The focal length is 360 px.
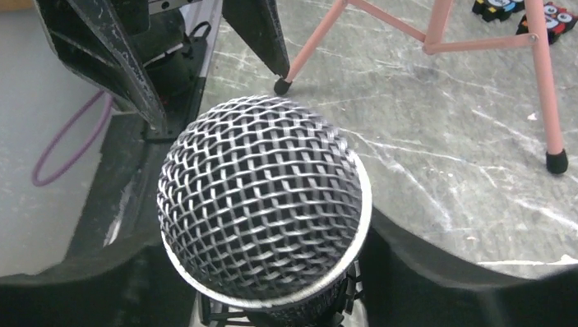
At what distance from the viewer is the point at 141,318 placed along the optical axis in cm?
8.6

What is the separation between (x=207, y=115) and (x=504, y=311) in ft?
0.229

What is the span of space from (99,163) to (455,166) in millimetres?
451

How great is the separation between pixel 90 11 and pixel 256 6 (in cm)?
9.9

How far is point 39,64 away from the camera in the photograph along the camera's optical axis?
604mm

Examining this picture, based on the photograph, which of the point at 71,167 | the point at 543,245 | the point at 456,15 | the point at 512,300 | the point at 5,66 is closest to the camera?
the point at 512,300

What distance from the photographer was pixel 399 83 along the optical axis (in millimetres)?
485

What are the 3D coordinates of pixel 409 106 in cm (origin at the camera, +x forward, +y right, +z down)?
(46.3, 15.8, -7.5)

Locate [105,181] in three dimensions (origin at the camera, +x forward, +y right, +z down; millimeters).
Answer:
(458, -235, 24)

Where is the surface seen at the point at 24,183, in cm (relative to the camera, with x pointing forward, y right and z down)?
(47.5, -35.3, 2.7)

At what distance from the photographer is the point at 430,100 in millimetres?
464

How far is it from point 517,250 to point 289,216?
371 mm

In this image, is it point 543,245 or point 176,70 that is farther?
point 176,70

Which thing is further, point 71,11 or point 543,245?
point 543,245

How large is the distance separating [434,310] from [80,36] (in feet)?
0.688

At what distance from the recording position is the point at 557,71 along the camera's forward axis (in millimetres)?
463

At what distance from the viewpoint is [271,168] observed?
0.251 feet

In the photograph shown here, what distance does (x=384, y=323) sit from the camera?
0.326 feet

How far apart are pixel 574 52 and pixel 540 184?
0.733ft

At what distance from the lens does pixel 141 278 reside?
8.5 cm

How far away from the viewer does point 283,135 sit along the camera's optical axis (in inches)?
3.13

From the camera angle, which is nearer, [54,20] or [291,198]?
[291,198]

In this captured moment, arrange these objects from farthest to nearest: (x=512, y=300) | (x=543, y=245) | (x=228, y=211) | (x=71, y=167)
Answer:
(x=71, y=167) > (x=543, y=245) > (x=228, y=211) > (x=512, y=300)
